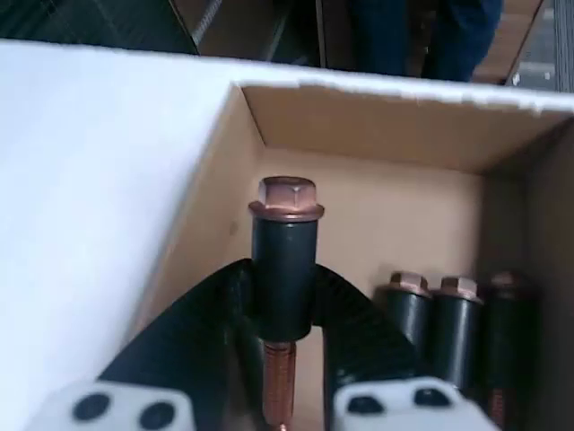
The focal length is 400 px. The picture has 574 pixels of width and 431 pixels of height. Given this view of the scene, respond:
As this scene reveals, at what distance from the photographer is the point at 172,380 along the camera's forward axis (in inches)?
3.21

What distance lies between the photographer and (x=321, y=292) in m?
0.13

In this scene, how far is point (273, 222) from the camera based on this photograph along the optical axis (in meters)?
0.12

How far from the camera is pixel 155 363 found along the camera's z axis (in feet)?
0.28

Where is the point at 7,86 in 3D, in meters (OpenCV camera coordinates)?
(-0.221, -0.099, 0.310)

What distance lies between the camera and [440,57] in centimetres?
83.7

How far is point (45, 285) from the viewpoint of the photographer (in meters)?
0.22

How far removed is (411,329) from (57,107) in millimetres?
279

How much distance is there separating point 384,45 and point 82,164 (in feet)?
2.43

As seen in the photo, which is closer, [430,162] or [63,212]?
[430,162]

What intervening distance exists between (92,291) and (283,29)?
1278mm

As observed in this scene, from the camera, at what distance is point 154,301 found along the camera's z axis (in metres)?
0.15

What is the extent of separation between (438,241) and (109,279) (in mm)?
169

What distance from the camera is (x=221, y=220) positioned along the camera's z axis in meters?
0.20

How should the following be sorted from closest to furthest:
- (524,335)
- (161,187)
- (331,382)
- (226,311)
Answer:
(331,382), (226,311), (524,335), (161,187)

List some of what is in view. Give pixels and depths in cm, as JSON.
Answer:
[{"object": "cardboard box", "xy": [377, 117], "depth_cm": 19.3}]

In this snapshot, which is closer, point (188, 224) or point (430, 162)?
point (188, 224)

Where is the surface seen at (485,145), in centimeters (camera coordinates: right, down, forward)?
(8.9, -3.3, 18.9)
